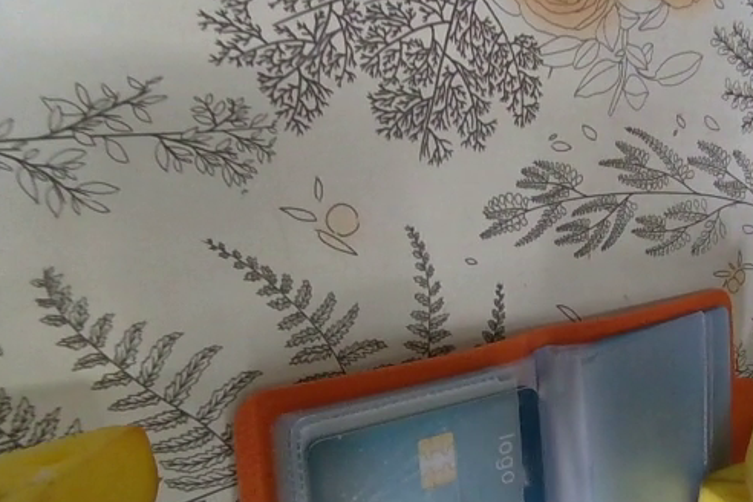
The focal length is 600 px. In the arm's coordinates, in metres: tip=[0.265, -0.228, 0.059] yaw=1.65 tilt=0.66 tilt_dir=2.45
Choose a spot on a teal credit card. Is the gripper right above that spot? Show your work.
Teal credit card: at (427, 499)
Where the gripper would land: (373, 400)
Offset right in the image ≈ 0.011 m
Offset up in the image ≈ -0.023 m
Image right, in the arm's axes = (cos(yaw), sin(yaw)) = (cos(1.65), sin(1.65)) = (-0.079, 0.997)
Image up, in the arm's axes = (-sin(yaw), cos(yaw)) = (-0.997, -0.079)
Move = offset right × image right + offset up × image up = 0.011 × (-0.079, 0.997) + (-0.023) × (-0.997, -0.079) = (0.022, 0.013) m
New position = tip + move = (0.265, -0.228) + (0.022, 0.013) = (0.287, -0.215) m
Distance to move = √(0.022² + 0.013²) = 0.026 m
Lined up (within 0.02 m)? 0.026 ≥ 0.02, so no
